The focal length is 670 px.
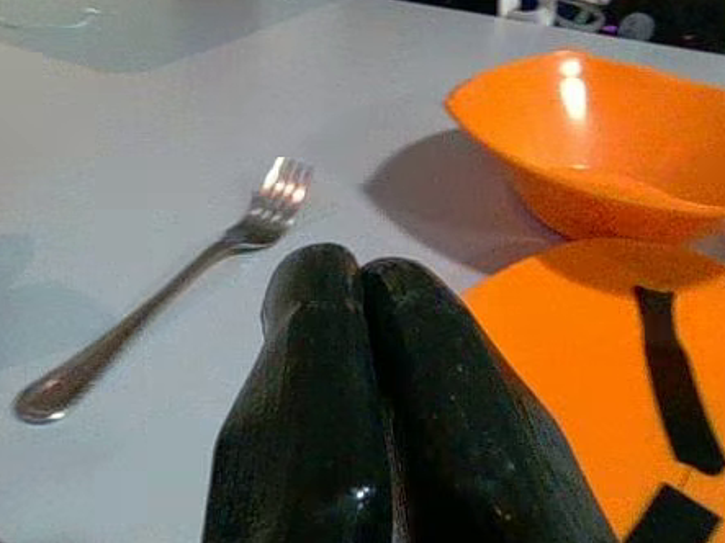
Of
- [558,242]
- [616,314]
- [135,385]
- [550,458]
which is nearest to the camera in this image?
[550,458]

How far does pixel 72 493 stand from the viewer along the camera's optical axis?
0.20m

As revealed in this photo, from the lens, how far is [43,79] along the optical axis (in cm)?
47.9

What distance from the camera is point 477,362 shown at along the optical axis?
7.0cm

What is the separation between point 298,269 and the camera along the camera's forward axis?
88mm

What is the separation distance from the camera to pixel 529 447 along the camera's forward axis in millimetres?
63

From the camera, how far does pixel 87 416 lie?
22.4 centimetres

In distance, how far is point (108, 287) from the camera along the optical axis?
0.925 ft

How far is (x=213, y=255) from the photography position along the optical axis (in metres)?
0.31

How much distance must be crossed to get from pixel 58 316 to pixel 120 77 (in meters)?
0.29

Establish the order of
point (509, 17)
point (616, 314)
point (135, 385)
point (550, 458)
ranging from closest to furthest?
point (550, 458)
point (135, 385)
point (616, 314)
point (509, 17)

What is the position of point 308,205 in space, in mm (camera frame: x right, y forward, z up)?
(-29, 353, 36)

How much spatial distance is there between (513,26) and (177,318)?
1.877 feet

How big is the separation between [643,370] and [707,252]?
114 millimetres

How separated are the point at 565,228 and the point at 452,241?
0.06 metres

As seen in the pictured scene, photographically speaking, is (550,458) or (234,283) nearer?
(550,458)

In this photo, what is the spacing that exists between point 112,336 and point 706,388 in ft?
0.75

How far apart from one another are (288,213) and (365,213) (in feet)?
0.14

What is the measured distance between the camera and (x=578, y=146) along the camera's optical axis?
0.40 meters

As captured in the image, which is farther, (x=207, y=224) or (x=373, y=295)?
(x=207, y=224)

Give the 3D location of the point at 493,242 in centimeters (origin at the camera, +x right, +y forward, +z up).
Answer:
(6.5, 33.7, 1.5)

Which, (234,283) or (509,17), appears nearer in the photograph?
(234,283)

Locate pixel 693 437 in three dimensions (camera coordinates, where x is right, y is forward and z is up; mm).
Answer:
(112, 240, -56)
